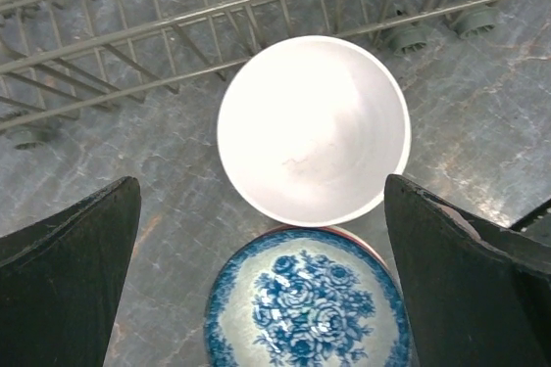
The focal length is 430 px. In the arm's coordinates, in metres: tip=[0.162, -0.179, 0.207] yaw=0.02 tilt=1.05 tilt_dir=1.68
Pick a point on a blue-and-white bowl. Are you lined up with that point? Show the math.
Blue-and-white bowl: pixel (304, 303)
Where the gripper would land if it went straight down: (292, 193)
Offset right in the image ≈ 0.004 m
Offset up in the image ≈ -0.074 m
Image right, in the arm's axes = (cos(yaw), sin(yaw)) = (cos(0.02), sin(0.02)) = (1.000, 0.020)
Image up, in the arm's axes = (-sin(yaw), cos(yaw)) = (-0.020, 1.000)
Move = offset right · image right + offset up · image up = 0.004 · (1.000, 0.020) + (-0.074) · (-0.020, 1.000) = (0.005, -0.074) m
Target = tip + move = (0.162, -0.179) + (0.005, -0.074) = (0.167, -0.253) m
Distance to move = √(0.005² + (-0.074)²) = 0.074 m
Lined up (within 0.02 m)? 0.074 ≥ 0.02, so no
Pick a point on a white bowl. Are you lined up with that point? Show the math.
White bowl: pixel (314, 128)
Where the gripper would land if it went straight down: (292, 193)
Offset right in the image ≈ 0.015 m
Offset up in the image ≈ 0.043 m
Image right, in the arm's axes = (cos(yaw), sin(yaw)) = (cos(0.02), sin(0.02)) = (1.000, 0.020)
Image up, in the arm's axes = (-sin(yaw), cos(yaw)) = (-0.020, 1.000)
Move = offset right · image right + offset up · image up = 0.015 · (1.000, 0.020) + 0.043 · (-0.020, 1.000) = (0.014, 0.043) m
Target = tip + move = (0.162, -0.179) + (0.014, 0.043) = (0.176, -0.136) m
Distance to move = √(0.014² + 0.043²) = 0.045 m
Lined up (within 0.02 m)? 0.045 ≥ 0.02, so no
